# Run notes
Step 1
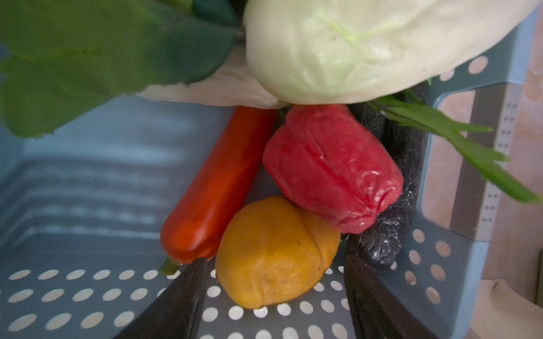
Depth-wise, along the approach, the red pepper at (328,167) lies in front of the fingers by 2.1cm.
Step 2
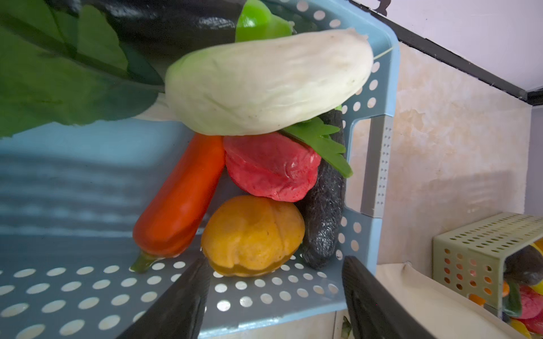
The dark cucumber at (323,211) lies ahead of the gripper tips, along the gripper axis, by 7.0cm.
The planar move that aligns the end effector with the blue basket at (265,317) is 0.5cm left and 5.2cm down.
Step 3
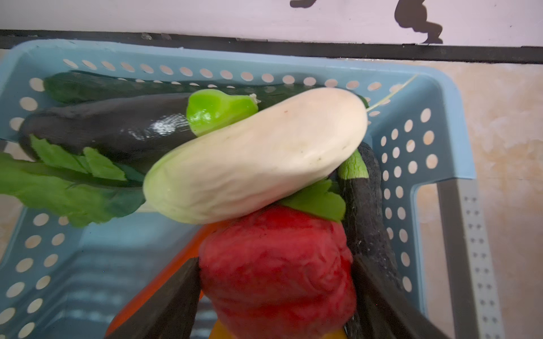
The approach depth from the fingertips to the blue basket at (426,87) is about 6.5cm.
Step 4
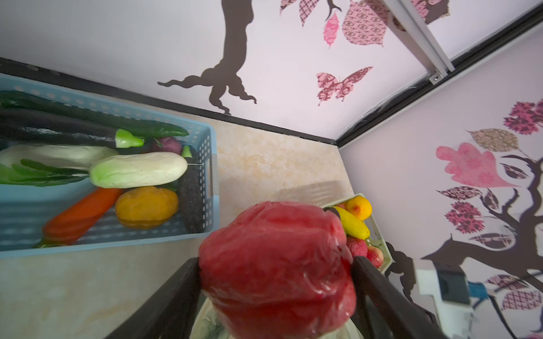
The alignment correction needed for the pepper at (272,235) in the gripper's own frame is 0.0cm right and 2.2cm up.
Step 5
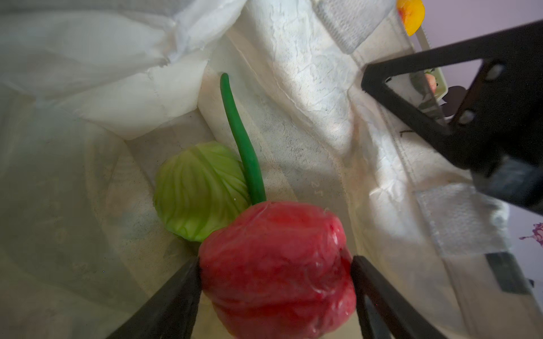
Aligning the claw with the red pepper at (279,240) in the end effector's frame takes 0.3cm right and 2.3cm up.
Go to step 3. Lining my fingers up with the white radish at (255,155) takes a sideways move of 0.8cm left.
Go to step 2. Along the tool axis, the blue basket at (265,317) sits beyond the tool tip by 0.6cm.
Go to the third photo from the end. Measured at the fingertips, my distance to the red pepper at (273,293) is 1.8cm.
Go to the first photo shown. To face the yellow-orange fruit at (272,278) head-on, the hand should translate 0.0cm right and 0.3cm down.
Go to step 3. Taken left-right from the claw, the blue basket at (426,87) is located 9.8cm right.
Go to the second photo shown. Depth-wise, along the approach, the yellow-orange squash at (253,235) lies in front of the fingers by 3.5cm.
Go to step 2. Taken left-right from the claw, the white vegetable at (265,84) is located 0.4cm left.
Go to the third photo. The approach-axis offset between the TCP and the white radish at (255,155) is 1.8cm.
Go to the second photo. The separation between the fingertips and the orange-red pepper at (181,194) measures 8.3cm.
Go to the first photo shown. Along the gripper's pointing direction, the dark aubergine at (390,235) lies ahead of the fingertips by 3.1cm.
